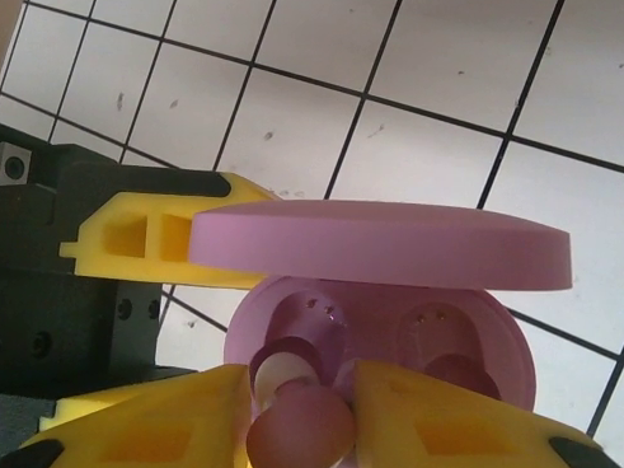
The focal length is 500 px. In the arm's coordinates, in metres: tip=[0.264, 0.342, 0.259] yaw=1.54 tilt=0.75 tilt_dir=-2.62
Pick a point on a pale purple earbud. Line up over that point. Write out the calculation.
Pale purple earbud: pixel (299, 444)
Spot straight below the gripper: (301, 387)
Gap right in the image ≈ 0.003 m
Gap up in the image ≈ -0.007 m
Image right, in the arm's axes = (cos(yaw), sin(yaw)) = (cos(1.54), sin(1.54)) = (0.031, 1.000)
Image up, in the arm's axes = (-sin(yaw), cos(yaw)) = (-1.000, 0.031)
Move = gap right * image right + gap up * image up = 0.003 * (0.031, 1.000) + (-0.007) * (-1.000, 0.031) = (0.007, 0.003) m
Target = tip + move = (0.264, 0.342) + (0.007, 0.003) = (0.271, 0.345) m
Distance to move = sqrt(0.007^2 + 0.003^2) = 0.008 m
Lined up before moving (within 0.02 m)? 0.008 < 0.02, so yes
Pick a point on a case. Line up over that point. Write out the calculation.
Case: pixel (392, 330)
Spot straight below the gripper: (301, 387)
Gap right in the image ≈ 0.014 m
Gap up in the image ≈ 0.009 m
Image right, in the arm's axes = (cos(yaw), sin(yaw)) = (cos(1.54), sin(1.54)) = (0.031, 1.000)
Image up, in the arm's axes = (-sin(yaw), cos(yaw)) = (-1.000, 0.031)
Move = gap right * image right + gap up * image up = 0.014 * (0.031, 1.000) + 0.009 * (-1.000, 0.031) = (-0.009, 0.014) m
Target = tip + move = (0.264, 0.342) + (-0.009, 0.014) = (0.255, 0.356) m
Distance to move = sqrt((-0.009)^2 + 0.014^2) = 0.017 m
Lined up before moving (within 0.02 m)? 0.017 < 0.02, so yes
